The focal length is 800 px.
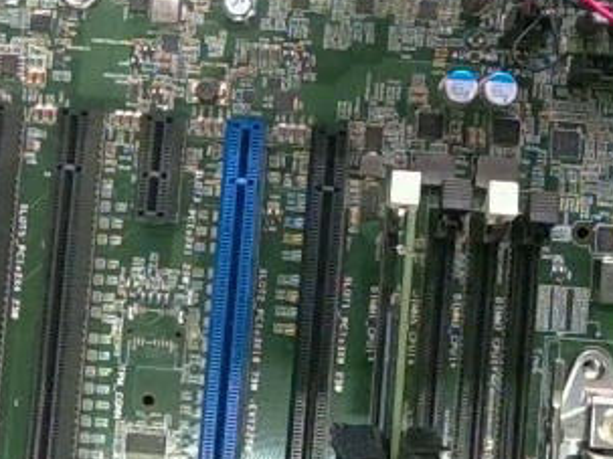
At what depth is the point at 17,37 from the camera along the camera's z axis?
7.87 inches

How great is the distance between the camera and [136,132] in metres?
0.199

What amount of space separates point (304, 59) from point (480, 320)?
7.7cm

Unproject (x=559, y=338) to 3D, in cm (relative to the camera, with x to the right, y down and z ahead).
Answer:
(6.1, 2.6, 19.3)

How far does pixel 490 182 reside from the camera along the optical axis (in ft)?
0.577

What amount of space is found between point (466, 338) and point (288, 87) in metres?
0.075

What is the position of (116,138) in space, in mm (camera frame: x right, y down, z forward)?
(-47, -23, 199)

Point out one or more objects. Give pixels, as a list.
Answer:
- thin green ram stick [401,308]

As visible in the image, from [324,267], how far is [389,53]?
0.180 feet

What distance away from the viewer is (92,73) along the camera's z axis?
0.199m

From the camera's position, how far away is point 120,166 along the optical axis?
199 millimetres

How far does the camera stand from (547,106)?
0.628 feet

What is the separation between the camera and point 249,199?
191 mm

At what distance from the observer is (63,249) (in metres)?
0.197

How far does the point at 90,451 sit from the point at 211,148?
0.080 m
